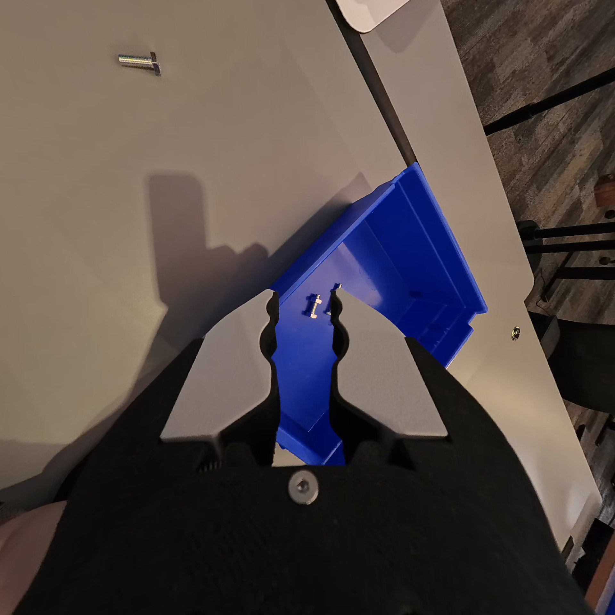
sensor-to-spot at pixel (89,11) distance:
0.211 m
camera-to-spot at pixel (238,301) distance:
0.297 m
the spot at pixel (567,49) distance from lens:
1.690 m
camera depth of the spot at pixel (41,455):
0.238 m
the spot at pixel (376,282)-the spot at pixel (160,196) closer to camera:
the spot at pixel (160,196)
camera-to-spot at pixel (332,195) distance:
0.329 m
